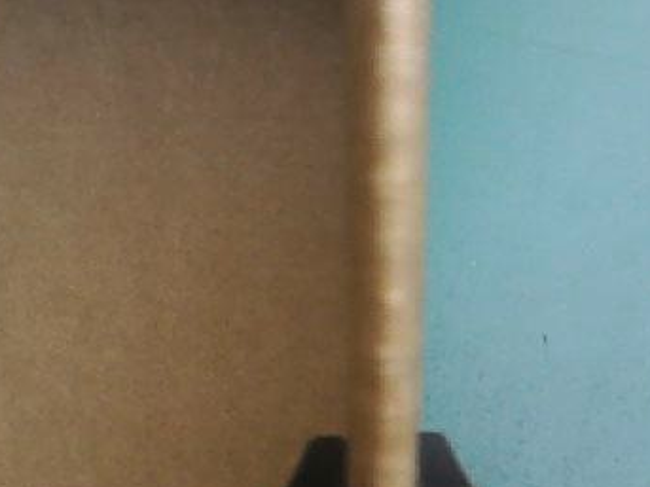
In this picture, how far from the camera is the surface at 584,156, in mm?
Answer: Around 473 mm.
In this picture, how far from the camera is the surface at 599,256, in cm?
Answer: That's 44.9 cm.
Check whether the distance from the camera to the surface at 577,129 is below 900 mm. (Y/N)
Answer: Y
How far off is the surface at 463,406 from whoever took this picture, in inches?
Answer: It's 16.9 in away.
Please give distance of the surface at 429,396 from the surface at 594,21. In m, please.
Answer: Around 0.228 m, point to point.
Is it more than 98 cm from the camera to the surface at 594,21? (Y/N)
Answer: N
